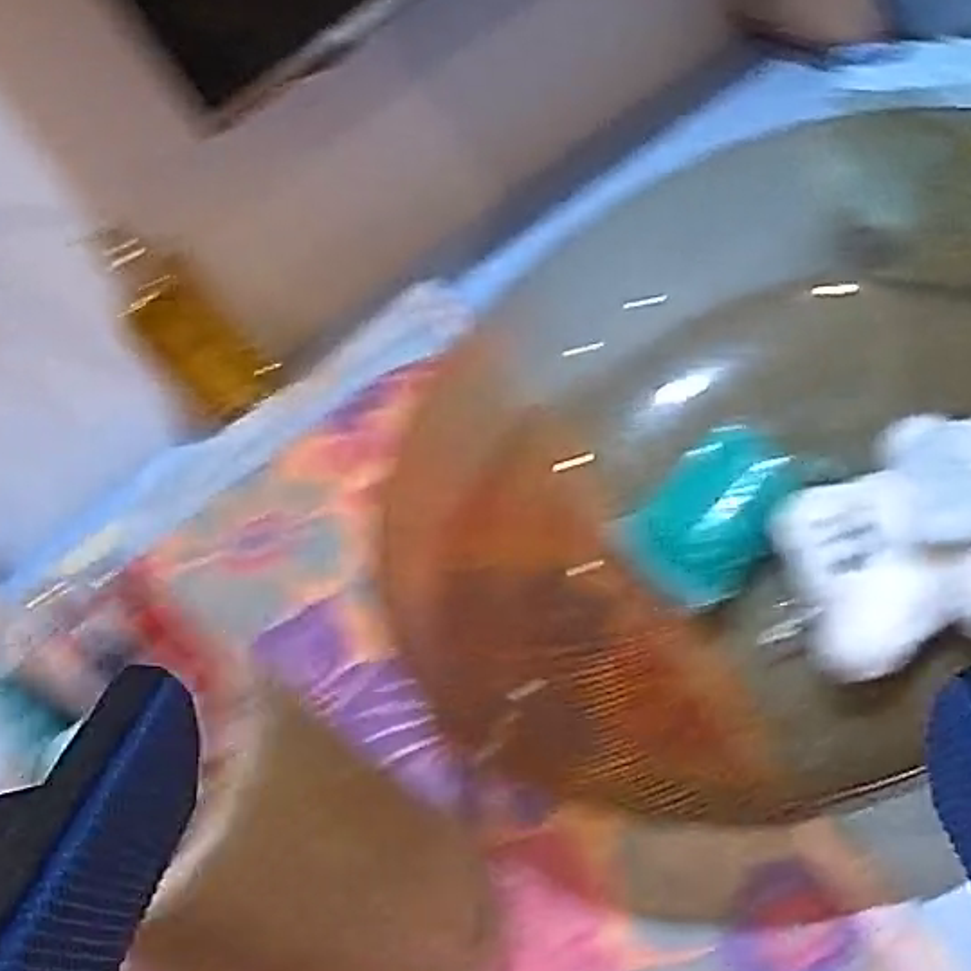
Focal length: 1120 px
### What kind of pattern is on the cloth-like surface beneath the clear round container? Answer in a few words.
Multicoloured, floral-looking pattern

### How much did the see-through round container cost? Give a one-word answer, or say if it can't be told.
Unknown

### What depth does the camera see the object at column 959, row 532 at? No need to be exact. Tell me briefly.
Close to 30 centimeters.

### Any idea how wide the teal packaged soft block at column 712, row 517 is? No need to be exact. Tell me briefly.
About 4 centimeters across.

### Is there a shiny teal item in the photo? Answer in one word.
Yes

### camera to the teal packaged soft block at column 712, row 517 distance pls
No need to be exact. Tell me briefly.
Close to 36 centimeters.

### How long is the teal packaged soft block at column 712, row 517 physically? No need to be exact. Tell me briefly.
Maybe 6 centimeters.

